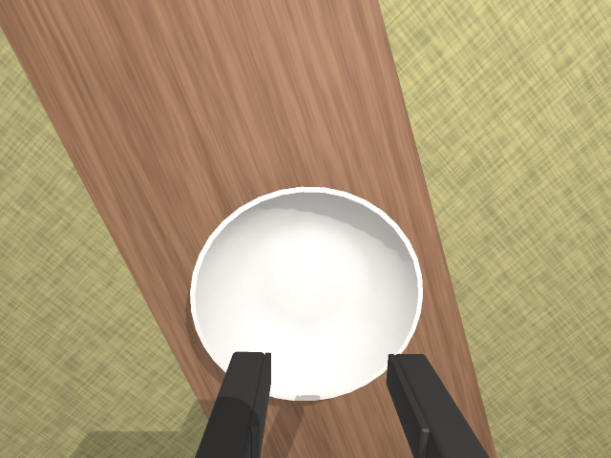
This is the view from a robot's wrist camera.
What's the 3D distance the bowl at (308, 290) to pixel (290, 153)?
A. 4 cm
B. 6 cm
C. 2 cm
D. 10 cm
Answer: D
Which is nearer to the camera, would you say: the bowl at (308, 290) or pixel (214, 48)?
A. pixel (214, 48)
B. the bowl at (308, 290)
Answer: A
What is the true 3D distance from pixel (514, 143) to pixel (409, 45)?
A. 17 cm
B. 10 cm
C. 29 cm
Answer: B
